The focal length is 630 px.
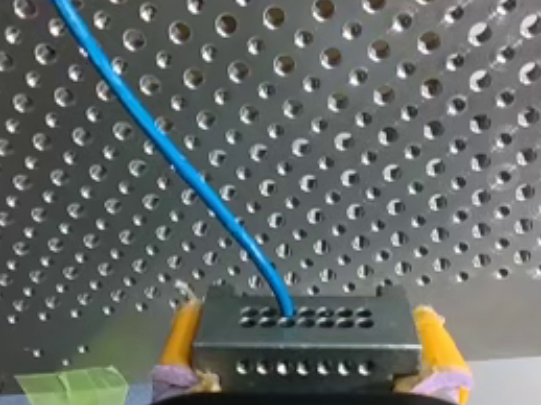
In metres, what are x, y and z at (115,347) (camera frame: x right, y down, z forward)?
(-0.094, 0.089, 0.386)

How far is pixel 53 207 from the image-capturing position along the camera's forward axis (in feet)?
1.071

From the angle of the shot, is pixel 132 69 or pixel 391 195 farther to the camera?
pixel 391 195

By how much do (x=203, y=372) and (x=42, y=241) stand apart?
0.250 m

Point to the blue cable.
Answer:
(170, 157)

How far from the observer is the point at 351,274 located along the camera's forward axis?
0.333 metres

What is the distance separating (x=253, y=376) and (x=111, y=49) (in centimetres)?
19.5

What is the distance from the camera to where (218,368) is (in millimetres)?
115

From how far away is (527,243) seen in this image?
31.0 cm

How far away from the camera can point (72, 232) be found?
33.5 centimetres

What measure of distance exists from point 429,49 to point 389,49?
0.016 m

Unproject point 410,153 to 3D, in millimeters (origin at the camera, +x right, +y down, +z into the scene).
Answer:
(65, -23, 290)

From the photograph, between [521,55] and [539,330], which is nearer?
[521,55]

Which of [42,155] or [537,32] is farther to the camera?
[42,155]

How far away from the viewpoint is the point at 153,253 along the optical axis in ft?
1.112

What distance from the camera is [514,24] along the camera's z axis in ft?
0.818

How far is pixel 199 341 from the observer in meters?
0.114

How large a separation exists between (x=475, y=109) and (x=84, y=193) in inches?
7.54

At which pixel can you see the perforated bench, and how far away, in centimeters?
(504, 122), 27.4 centimeters
